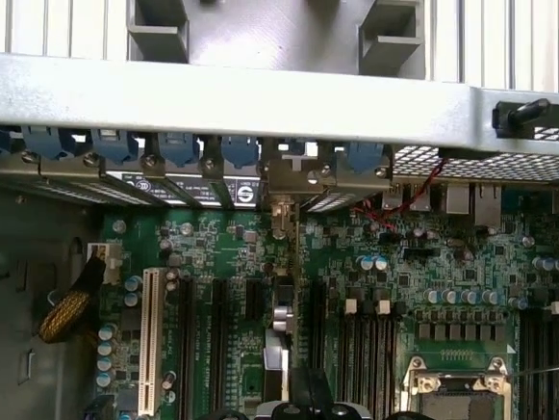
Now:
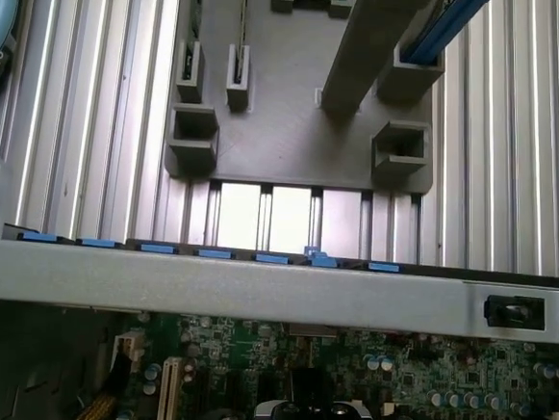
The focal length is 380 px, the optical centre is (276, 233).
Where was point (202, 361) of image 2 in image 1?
[186, 271]
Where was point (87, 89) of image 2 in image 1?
out of view
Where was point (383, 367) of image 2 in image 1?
[377, 266]
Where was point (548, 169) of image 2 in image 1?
[551, 56]
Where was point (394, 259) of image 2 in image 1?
hidden
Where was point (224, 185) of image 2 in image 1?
hidden
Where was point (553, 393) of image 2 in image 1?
[552, 287]
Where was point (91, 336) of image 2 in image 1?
[61, 242]
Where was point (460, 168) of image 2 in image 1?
[455, 59]
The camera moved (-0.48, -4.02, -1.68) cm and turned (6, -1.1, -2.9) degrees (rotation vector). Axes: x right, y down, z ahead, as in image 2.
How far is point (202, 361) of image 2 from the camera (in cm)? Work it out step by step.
In image 1: (186, 271)
Lens distortion: small
Corrected for the turn = (186, 271) rotated by (-6, 1.1, 2.9) degrees = (190, 307)
Disparity in y = 307 - 361 = -54 px
Pixels from centre = 307 - 233 = 74 px
Depth = (focal length · move down - pixels from centre · move ahead) / disparity = (380 · (-4.02) - 74 · (-1.68)) / (-54) = (-1527.6 - (-124.32)) / (-54) = -1403.28 / (-54) = 26.0 cm
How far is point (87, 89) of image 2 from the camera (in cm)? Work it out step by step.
In image 1: out of view, so can't triangulate
Estimated depth ≈ 29.6 cm
